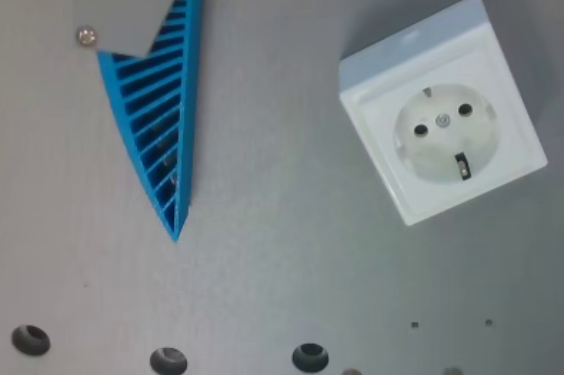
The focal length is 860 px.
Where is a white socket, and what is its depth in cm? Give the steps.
Pixel: (431, 100)
Endpoints: (403, 32), (476, 196)
Size in pixels = √((476 - 403)² + (196 - 32)²) = 180 px
Physical size ≈ 7.2 cm
Depth = focal length × physical size / size in pixels = 860 × 7.2 / 180 = 34.4 cm
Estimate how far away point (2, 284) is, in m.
0.410
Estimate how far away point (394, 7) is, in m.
0.351
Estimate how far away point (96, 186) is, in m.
0.386
